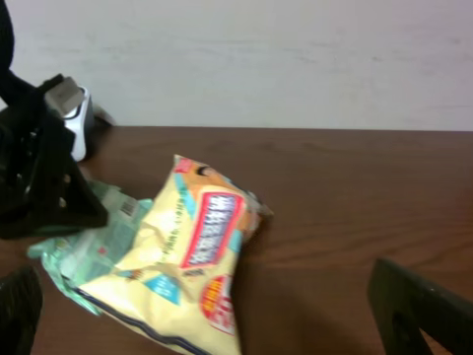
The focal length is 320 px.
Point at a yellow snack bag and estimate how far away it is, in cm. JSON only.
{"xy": [162, 292], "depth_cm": 23.0}
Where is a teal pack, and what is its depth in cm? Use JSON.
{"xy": [79, 255], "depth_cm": 26.4}
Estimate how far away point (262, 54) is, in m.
0.516
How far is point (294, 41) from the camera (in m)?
0.504
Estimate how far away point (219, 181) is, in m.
0.306
